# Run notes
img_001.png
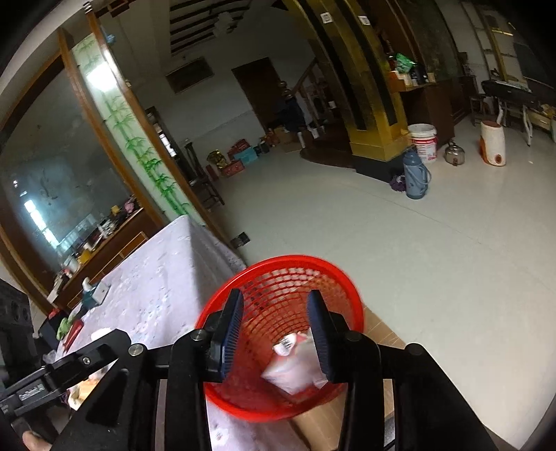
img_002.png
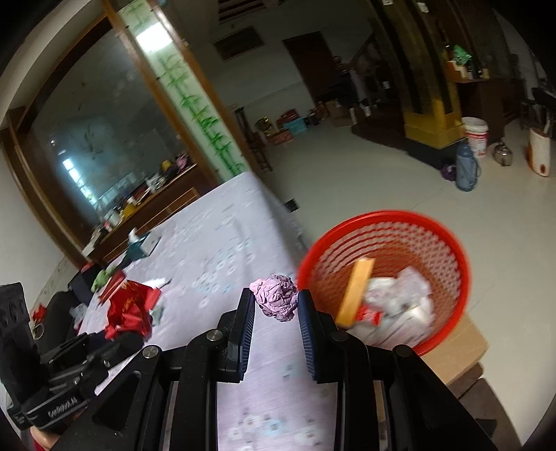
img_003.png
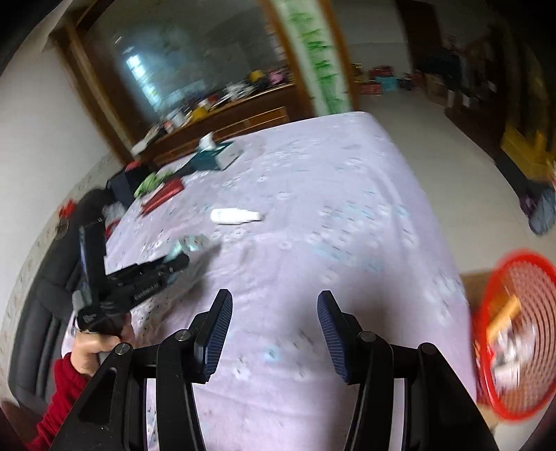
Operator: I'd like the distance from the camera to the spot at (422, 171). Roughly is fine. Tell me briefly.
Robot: 134cm.
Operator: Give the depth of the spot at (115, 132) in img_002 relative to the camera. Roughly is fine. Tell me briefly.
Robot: Maybe 99cm.
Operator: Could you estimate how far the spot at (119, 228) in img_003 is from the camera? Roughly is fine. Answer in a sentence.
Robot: It's roughly 63cm from the lens.
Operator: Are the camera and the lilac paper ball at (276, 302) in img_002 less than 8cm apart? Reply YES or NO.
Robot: NO
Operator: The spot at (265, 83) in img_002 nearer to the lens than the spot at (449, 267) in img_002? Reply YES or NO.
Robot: NO
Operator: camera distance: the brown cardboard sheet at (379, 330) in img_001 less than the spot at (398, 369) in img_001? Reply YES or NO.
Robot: NO
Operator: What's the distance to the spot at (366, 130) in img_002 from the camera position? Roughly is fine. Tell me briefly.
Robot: 245cm.
